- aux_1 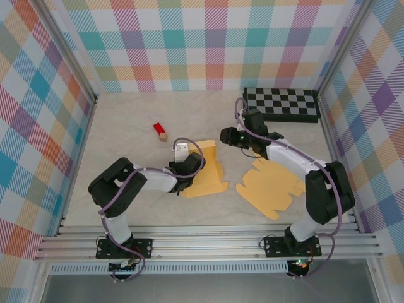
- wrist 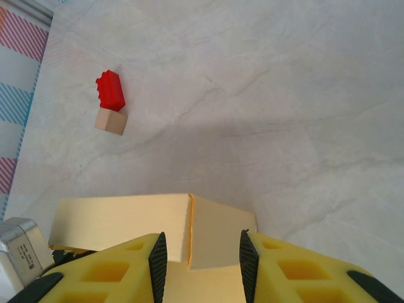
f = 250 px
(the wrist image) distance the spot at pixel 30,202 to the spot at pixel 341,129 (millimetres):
553
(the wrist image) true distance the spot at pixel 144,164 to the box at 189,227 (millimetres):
192
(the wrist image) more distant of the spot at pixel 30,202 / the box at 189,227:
spot at pixel 30,202
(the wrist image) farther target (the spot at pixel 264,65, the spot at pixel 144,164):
spot at pixel 144,164
